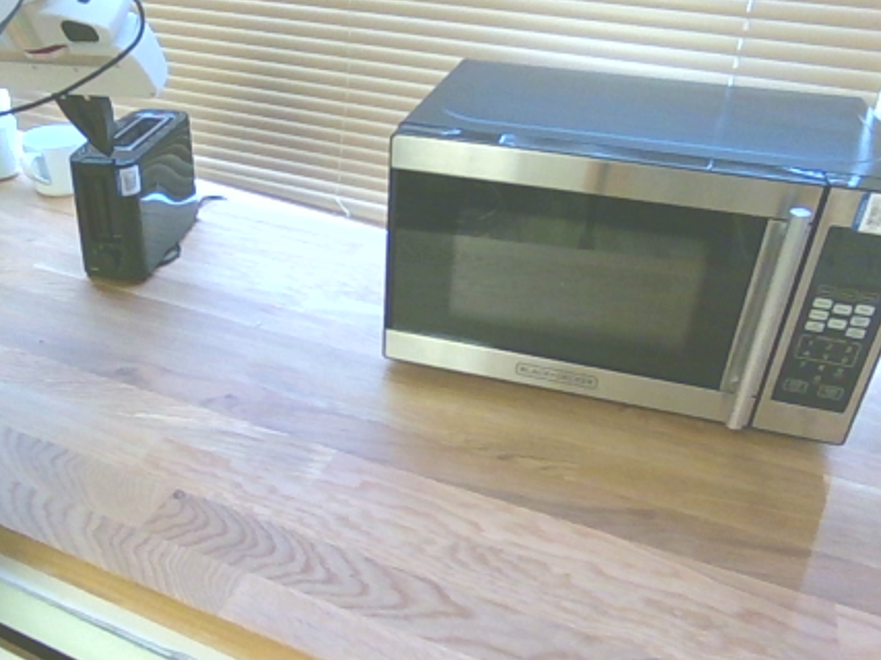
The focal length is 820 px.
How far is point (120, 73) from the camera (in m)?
0.772
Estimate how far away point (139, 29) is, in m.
0.746
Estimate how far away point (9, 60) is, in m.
0.790
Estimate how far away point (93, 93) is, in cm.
81.6
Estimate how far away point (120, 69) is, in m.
0.767
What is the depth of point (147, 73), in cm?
76.1
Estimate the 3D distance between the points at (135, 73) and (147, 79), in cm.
1.3
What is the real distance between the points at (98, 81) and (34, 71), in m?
0.066
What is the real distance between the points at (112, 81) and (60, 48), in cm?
5.3
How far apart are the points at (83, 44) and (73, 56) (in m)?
0.041
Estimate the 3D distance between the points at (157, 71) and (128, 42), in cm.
4.6
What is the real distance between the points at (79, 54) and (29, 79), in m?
0.075
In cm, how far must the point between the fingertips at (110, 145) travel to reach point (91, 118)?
5.3
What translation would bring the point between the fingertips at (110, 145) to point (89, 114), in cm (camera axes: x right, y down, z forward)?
-0.5, -2.1, -5.5
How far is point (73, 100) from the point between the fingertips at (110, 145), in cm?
7.8
